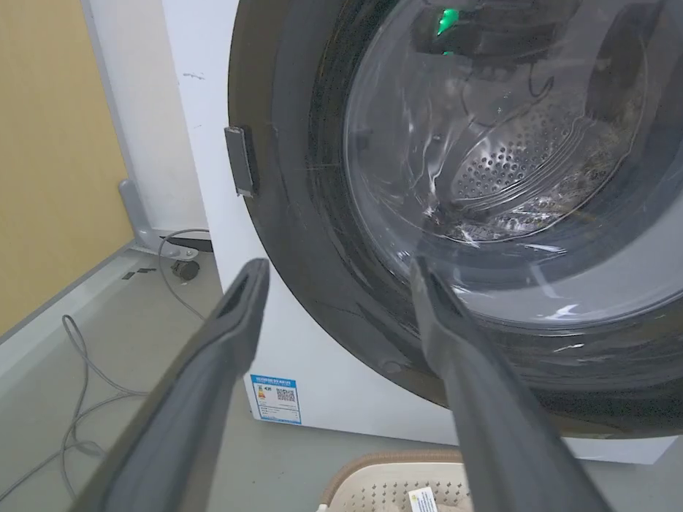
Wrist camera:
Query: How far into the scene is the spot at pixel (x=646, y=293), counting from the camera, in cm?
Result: 36.4 cm
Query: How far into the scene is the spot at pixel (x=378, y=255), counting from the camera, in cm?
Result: 38.2 cm
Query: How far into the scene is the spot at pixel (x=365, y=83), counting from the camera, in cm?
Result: 30.6 cm
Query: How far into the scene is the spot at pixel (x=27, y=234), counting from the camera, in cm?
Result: 73.0 cm
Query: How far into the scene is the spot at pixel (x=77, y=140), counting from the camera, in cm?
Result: 80.7 cm
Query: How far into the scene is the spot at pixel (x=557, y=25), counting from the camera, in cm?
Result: 27.5 cm
